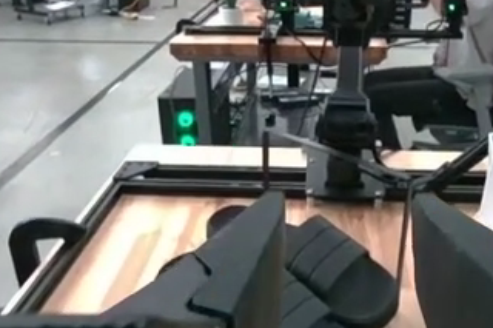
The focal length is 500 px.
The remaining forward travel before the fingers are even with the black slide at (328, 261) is 353 mm.
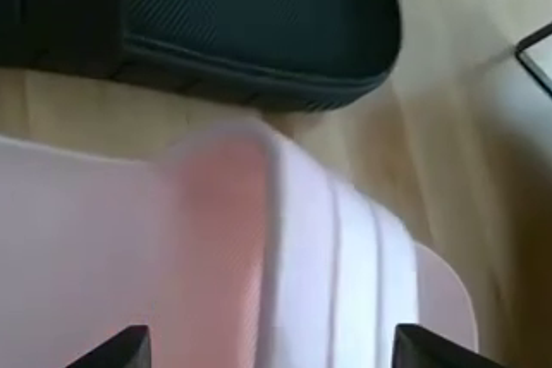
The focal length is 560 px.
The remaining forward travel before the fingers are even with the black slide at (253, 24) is 116 mm.
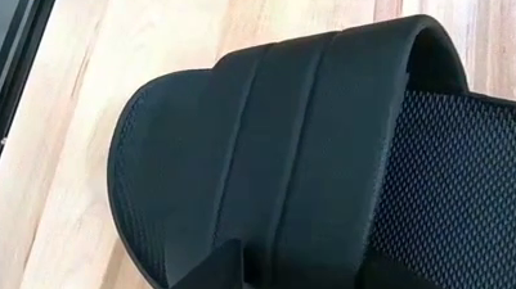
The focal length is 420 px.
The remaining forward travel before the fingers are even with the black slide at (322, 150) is 7 mm.
